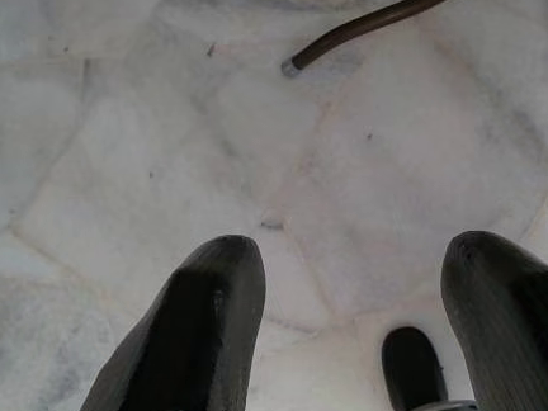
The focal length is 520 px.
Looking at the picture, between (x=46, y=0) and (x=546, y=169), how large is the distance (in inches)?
32.14

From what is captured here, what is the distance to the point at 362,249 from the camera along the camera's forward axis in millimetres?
691

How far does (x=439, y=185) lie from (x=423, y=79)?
15.6cm

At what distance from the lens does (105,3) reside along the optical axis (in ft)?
2.811

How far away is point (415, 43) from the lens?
2.403 ft

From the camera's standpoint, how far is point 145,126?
79.2cm

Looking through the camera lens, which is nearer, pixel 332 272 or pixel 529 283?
pixel 529 283

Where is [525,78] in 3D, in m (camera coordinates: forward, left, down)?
(0.693, -0.350, -0.177)

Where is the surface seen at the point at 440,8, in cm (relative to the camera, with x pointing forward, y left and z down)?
(73.5, -24.2, -28.5)

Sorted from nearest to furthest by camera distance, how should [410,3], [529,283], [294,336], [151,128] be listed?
[529,283] < [410,3] < [294,336] < [151,128]

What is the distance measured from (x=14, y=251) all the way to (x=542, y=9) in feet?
2.767

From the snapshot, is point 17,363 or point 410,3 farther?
point 17,363

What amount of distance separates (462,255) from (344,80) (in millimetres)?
681

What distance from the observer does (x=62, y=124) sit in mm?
825

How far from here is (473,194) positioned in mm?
676

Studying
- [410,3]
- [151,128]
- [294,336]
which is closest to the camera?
[410,3]

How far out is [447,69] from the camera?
0.717 m

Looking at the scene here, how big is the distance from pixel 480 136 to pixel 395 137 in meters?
0.116

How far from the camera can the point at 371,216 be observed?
0.697 metres

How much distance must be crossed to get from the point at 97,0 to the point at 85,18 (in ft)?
0.113

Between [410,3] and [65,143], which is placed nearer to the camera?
[410,3]

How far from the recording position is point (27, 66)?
864 mm

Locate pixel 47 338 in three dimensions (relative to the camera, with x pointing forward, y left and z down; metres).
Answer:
(0.761, 0.321, 0.190)
